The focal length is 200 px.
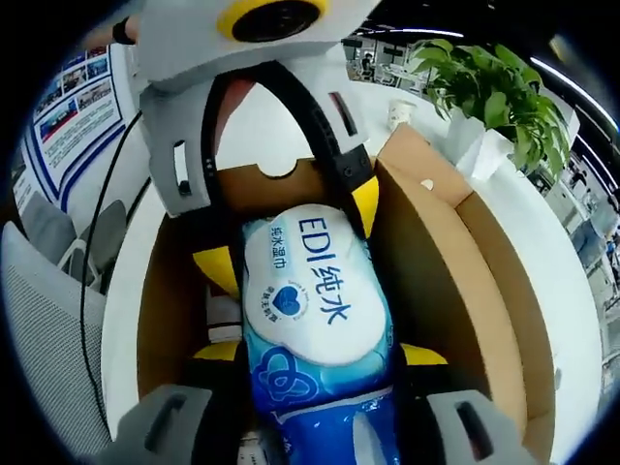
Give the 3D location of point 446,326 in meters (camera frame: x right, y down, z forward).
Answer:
(0.065, 0.039, 0.085)

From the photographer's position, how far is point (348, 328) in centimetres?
9.5

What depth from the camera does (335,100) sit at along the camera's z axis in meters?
0.086

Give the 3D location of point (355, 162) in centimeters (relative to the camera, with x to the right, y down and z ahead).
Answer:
(2.0, -5.1, 10.9)

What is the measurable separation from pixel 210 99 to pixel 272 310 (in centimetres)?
10.6

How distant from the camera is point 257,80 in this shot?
0.077 meters

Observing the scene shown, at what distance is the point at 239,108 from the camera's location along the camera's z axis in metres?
0.494

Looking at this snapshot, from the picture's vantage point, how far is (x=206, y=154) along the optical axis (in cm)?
7.3

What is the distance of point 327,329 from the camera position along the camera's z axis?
0.095 metres

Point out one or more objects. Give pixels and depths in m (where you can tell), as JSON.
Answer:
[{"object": "green potted plant", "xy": [485, 88]}, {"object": "grey mesh chair", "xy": [39, 330]}, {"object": "wall poster", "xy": [73, 106]}, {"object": "pack", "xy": [315, 300], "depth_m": 0.103}, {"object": "paper cup", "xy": [399, 114], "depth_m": 0.367}, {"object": "box wall", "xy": [455, 281], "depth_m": 0.082}]

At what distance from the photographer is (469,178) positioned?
0.322 meters

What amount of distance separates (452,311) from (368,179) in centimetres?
8.9

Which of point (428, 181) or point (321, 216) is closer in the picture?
point (321, 216)

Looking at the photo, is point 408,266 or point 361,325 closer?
point 361,325

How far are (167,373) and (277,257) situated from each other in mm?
99

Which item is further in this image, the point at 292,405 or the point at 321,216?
the point at 321,216

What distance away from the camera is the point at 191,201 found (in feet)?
0.257

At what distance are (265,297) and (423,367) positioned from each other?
0.283ft
